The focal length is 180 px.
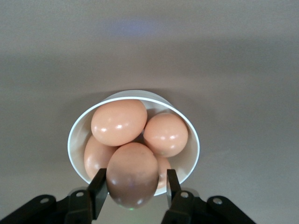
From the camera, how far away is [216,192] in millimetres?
263

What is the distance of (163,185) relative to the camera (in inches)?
7.03

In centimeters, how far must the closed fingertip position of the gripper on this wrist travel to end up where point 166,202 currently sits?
13.5

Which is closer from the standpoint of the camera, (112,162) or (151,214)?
(112,162)

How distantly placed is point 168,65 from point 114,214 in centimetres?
24.5

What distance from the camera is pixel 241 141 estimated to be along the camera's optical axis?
0.719ft

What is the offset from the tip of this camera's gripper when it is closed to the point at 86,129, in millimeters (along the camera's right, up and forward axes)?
(-52, 43, 15)

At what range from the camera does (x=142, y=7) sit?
0.15 metres

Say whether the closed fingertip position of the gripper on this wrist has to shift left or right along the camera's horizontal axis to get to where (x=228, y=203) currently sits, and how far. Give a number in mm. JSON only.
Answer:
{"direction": "right", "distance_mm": 56}

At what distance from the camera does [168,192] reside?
0.14 meters

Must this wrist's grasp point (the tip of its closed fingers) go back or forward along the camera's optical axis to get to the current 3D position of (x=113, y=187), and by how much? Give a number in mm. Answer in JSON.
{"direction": "back", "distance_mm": 31}

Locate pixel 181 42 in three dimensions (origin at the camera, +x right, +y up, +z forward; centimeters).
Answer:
(2.8, 6.4, 16.3)

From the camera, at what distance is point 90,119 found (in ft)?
0.57

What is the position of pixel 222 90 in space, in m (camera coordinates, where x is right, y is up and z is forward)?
(0.074, 0.023, 0.187)

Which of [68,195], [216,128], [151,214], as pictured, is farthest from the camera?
[151,214]

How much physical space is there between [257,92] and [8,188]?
338 millimetres

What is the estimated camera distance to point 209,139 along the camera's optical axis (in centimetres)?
21.6

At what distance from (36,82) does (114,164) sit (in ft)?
0.38

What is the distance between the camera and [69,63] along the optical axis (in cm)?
16.9

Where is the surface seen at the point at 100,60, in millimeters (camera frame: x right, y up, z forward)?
(-47, 49, 169)

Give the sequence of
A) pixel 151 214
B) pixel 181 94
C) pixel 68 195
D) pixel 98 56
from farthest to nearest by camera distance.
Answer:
pixel 151 214
pixel 181 94
pixel 98 56
pixel 68 195

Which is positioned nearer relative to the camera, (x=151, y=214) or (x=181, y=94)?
(x=181, y=94)

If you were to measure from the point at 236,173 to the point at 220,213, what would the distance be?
0.566ft

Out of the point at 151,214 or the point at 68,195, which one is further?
the point at 151,214

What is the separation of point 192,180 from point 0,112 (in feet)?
0.80

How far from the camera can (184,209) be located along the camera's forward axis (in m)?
0.10

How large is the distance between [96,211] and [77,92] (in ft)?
0.37
